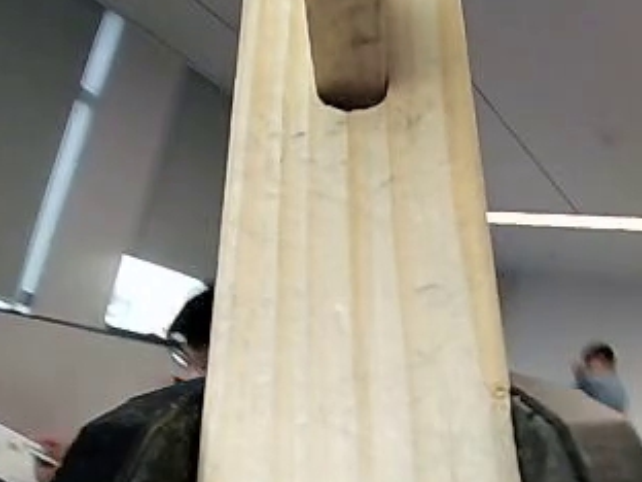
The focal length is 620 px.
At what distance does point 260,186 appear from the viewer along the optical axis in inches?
3.81

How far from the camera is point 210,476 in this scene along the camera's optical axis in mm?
73

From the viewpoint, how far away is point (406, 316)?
8.1 cm

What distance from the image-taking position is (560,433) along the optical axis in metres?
0.066

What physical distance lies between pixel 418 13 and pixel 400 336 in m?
0.058

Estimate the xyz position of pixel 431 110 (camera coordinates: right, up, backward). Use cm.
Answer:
(1.7, 1.9, -10.0)

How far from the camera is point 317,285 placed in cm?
8.6

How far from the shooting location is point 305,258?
0.290 feet

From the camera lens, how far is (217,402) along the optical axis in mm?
79

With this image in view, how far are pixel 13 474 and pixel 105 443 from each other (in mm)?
1164

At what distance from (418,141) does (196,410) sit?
0.051 metres

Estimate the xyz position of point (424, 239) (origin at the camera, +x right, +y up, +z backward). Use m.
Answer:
(0.015, 0.000, -0.088)

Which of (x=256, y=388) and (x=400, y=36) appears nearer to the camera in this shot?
(x=256, y=388)

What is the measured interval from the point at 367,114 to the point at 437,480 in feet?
0.185

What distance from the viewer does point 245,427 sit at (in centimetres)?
7.6

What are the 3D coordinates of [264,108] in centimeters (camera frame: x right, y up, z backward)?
(-0.9, 2.0, -10.4)

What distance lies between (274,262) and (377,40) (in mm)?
35

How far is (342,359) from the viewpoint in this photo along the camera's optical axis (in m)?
0.079
